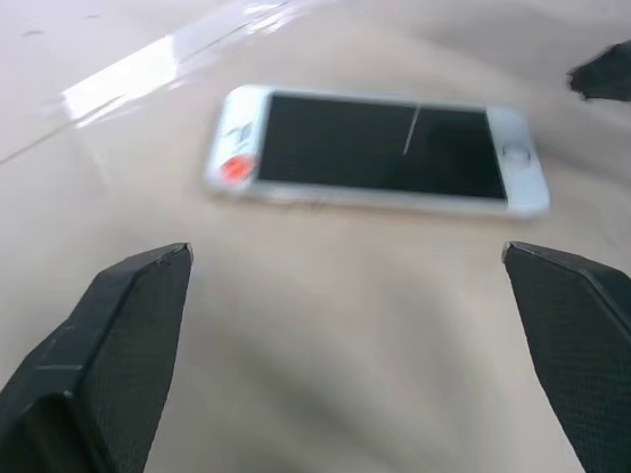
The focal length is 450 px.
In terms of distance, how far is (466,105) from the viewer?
0.609 feet

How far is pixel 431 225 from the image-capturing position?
147mm

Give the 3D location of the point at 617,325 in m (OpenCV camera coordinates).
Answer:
(0.044, 0.013, 0.064)

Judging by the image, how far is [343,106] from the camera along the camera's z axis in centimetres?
18.0

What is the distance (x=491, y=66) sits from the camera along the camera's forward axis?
0.203 m

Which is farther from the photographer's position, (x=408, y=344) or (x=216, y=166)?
(x=216, y=166)

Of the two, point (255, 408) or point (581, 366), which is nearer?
point (581, 366)

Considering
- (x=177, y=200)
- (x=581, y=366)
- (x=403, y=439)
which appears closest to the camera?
(x=581, y=366)

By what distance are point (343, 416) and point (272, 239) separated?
0.188 ft

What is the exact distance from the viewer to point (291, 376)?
0.112 meters

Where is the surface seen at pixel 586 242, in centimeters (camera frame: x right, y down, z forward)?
(8.9, 0.2, 14.8)

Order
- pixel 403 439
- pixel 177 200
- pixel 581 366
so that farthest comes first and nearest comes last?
1. pixel 177 200
2. pixel 403 439
3. pixel 581 366

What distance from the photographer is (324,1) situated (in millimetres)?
233

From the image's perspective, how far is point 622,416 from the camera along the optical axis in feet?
0.207

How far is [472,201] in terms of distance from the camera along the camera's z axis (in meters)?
0.154

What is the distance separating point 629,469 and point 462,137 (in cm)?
13.3

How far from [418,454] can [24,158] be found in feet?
0.531

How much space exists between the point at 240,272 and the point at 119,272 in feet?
0.191

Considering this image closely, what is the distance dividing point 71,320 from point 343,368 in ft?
0.227

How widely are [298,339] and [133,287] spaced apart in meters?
0.057

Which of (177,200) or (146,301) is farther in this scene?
(177,200)

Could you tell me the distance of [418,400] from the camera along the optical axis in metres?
0.108

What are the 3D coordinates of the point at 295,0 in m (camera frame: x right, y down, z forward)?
(-0.010, -0.123, 0.233)
